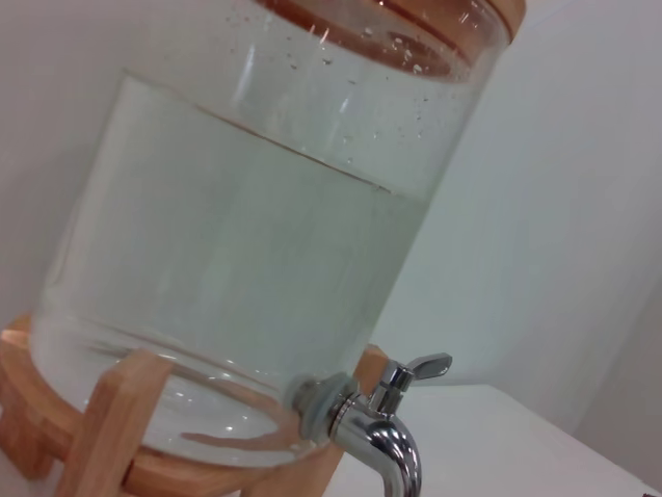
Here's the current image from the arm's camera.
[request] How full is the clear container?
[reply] It is mostly full of clear liquid, with some empty space at the top.
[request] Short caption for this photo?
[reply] Glass drink dispenser on wooden stand
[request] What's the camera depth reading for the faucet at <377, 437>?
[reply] The estimated depth of the faucet at <377, 437> from the camera is 25 cm.
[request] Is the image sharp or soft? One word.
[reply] Soft
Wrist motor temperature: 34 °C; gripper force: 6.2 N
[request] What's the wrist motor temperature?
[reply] 34 °C
